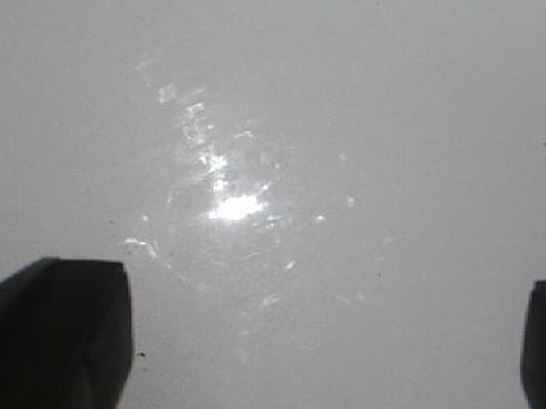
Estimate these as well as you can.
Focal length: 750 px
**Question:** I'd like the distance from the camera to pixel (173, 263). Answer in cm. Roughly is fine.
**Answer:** 37

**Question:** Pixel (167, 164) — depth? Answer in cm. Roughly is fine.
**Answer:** 40

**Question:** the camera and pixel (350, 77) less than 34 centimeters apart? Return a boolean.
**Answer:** false

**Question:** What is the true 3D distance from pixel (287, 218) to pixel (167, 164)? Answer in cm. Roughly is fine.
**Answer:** 7

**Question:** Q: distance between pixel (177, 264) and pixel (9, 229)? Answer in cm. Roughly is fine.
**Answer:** 8

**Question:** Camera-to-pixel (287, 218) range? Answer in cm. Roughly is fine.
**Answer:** 38

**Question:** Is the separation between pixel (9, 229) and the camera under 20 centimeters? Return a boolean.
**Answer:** false

